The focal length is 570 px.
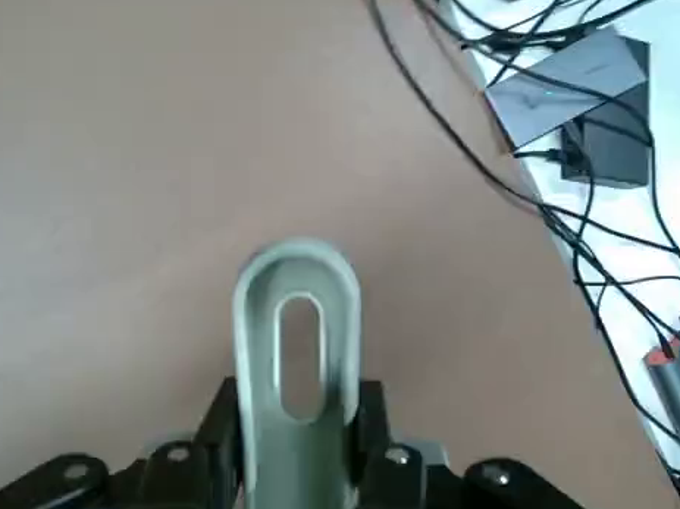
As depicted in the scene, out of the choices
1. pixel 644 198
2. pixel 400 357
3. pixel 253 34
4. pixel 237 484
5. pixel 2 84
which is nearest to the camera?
pixel 237 484

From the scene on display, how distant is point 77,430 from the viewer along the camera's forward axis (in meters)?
0.405

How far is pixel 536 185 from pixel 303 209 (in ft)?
0.785

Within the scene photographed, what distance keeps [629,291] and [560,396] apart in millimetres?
135

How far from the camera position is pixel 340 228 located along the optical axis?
48.1 centimetres

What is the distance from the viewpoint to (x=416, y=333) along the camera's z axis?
0.501 m

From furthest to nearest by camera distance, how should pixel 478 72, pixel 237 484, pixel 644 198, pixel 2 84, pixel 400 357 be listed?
pixel 644 198, pixel 478 72, pixel 400 357, pixel 2 84, pixel 237 484

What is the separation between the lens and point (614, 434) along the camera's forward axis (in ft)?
1.865

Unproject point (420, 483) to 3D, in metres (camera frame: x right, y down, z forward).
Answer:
(0.014, 0.041, 0.103)

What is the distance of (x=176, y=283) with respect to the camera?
43.3cm

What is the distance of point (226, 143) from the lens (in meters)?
0.451

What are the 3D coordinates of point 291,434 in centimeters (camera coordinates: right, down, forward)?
(-1.3, 4.8, 15.3)

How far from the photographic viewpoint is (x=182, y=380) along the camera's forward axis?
432 mm

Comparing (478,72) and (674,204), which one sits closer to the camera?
(478,72)

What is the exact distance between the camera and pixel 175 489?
10.0 cm

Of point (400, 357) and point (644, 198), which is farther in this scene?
point (644, 198)

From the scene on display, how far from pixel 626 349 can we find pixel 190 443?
56.5cm

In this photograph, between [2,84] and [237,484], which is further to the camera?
[2,84]

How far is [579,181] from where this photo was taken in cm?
56.3

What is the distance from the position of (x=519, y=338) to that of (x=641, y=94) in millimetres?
263

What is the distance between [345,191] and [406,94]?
0.357 ft

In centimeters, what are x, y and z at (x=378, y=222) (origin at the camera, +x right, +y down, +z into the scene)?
(3.3, -2.8, 49.3)

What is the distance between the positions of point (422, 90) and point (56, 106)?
0.305 m
